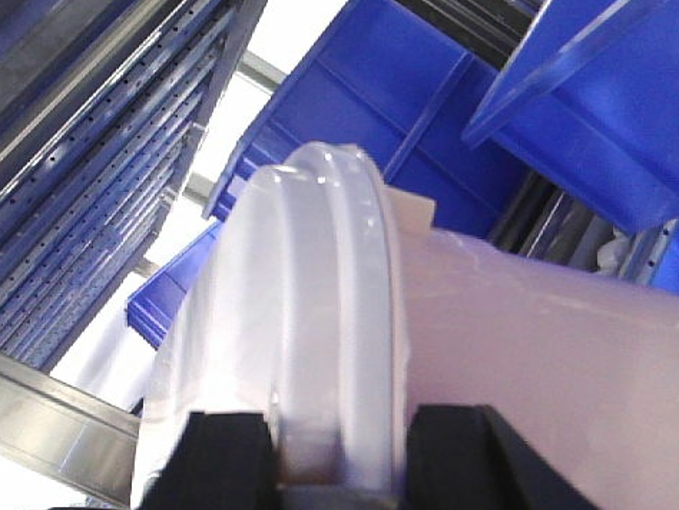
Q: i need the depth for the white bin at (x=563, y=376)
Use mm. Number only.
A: 139
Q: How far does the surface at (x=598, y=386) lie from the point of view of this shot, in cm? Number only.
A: 14.1
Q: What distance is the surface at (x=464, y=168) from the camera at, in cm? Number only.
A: 88.9
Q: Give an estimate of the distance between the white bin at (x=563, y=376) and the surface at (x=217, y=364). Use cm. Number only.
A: 7.0
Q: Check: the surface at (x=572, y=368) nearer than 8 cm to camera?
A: nope
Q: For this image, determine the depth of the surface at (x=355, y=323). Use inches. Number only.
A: 4.3
